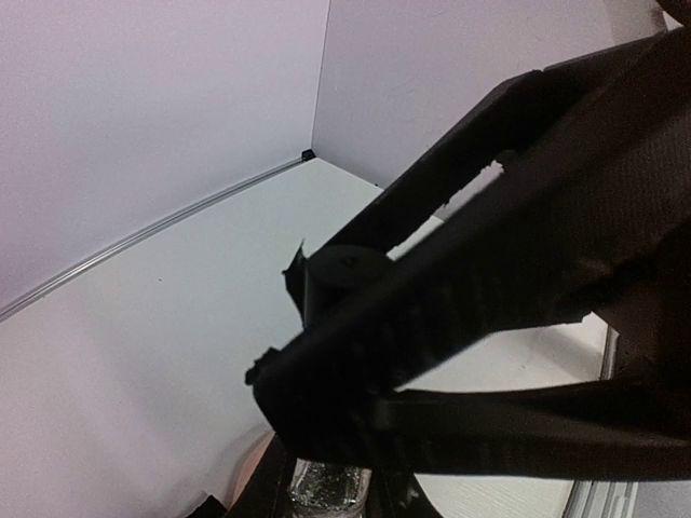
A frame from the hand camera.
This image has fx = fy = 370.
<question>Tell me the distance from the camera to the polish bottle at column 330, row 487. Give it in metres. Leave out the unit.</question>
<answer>0.067</answer>
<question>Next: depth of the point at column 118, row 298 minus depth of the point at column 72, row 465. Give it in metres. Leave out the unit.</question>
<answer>0.180</answer>
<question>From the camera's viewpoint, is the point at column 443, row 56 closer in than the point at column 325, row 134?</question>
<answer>yep</answer>
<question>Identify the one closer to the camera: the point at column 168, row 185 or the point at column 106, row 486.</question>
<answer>point at column 106, row 486</answer>
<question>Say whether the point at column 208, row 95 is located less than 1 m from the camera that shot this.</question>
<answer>yep</answer>
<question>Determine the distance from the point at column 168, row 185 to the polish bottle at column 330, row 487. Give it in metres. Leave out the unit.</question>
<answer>0.622</answer>
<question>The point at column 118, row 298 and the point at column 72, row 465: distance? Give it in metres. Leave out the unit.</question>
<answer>0.241</answer>
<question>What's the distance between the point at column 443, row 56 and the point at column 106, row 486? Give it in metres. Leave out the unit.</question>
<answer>0.787</answer>
